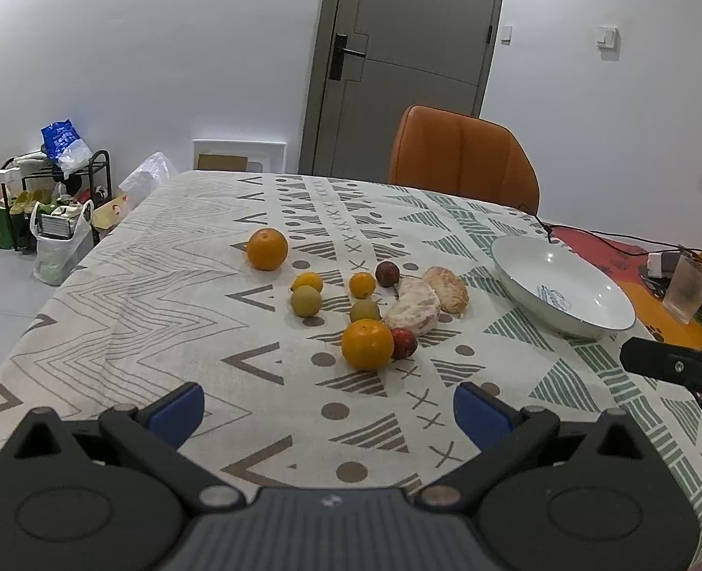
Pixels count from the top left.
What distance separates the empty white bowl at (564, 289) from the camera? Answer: In camera coordinates, the empty white bowl at (564, 289) has a depth of 45.2 centimetres.
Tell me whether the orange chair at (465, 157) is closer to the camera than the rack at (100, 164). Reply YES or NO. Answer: YES
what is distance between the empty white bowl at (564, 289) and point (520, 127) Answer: Straight-line distance, the empty white bowl at (564, 289) to point (520, 127): 133.2 centimetres.
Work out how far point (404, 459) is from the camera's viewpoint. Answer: The distance from the camera to point (404, 459) is 21.4 centimetres.
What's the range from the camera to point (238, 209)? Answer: Seen from the camera, point (238, 209) lies at a depth of 49.1 centimetres.
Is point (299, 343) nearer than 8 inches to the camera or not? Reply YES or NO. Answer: NO
